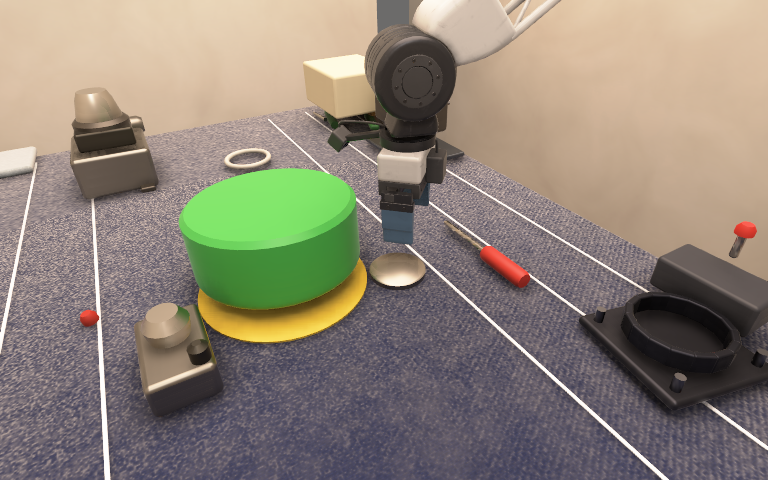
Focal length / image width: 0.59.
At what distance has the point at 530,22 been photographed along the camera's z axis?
0.481m

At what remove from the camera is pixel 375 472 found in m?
0.464

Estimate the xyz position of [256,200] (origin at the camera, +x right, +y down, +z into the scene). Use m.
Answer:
(-0.191, -0.059, 0.686)

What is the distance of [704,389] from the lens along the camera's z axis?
1.676 ft

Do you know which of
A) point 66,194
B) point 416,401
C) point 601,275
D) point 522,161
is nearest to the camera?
point 416,401

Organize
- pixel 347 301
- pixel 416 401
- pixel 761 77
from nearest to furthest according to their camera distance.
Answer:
pixel 416 401
pixel 347 301
pixel 761 77

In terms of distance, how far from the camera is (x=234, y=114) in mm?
2194

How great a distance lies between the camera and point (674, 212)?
5.769 ft

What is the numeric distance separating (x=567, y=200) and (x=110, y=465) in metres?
2.129

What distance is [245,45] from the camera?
2.075 meters

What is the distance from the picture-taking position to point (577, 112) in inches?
79.22

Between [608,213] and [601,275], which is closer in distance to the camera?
[601,275]

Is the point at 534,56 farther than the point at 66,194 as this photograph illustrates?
Yes

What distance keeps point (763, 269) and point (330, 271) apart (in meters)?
1.627

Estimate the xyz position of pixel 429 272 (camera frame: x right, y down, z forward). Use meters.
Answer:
(0.073, 0.052, 0.738)

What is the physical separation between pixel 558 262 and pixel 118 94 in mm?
1938

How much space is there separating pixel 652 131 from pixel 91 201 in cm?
184.3

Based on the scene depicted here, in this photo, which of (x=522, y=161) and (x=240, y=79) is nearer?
(x=240, y=79)

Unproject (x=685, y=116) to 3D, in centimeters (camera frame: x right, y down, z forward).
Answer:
(106.8, -43.8, 162.3)

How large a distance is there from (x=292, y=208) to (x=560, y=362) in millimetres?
414

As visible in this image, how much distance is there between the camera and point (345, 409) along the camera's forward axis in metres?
0.527

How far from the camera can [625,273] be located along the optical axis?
724 millimetres

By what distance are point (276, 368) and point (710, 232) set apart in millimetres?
1718
